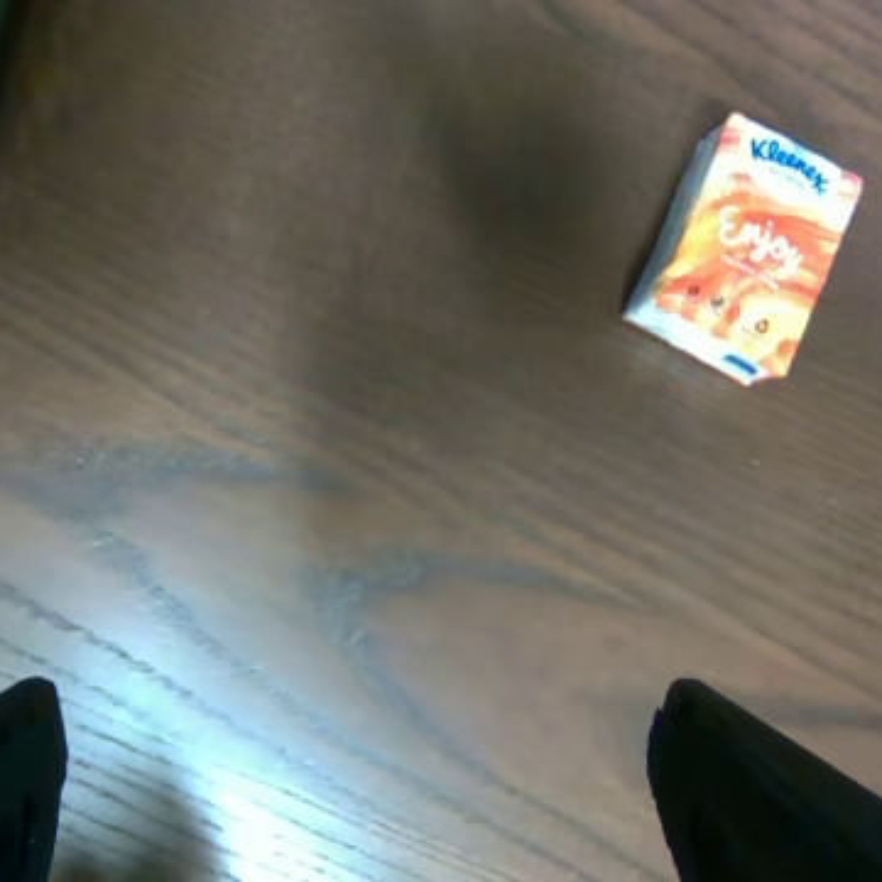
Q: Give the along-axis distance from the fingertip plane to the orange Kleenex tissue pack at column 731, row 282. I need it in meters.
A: 0.175
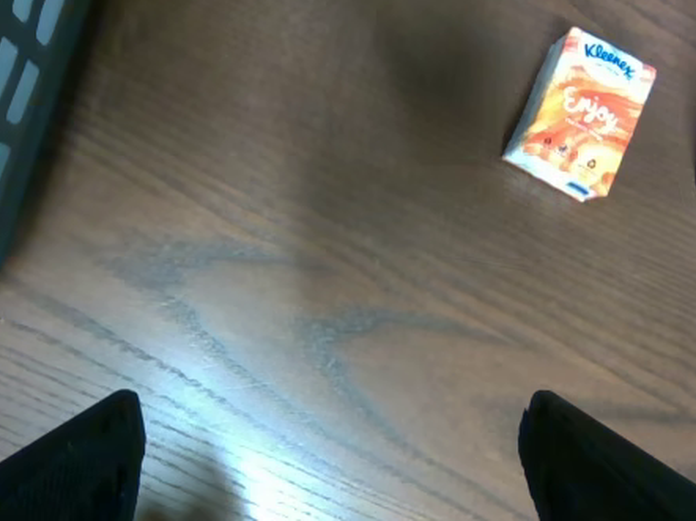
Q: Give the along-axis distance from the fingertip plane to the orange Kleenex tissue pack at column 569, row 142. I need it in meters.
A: 0.174
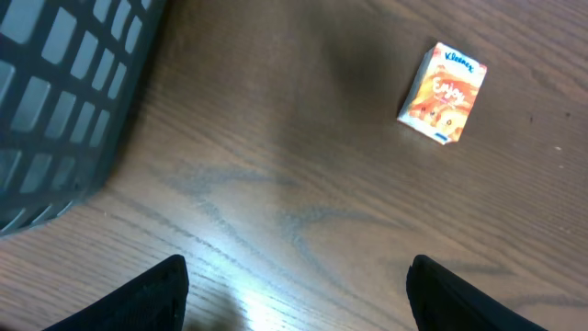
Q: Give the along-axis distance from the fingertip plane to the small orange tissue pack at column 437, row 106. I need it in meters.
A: 0.174
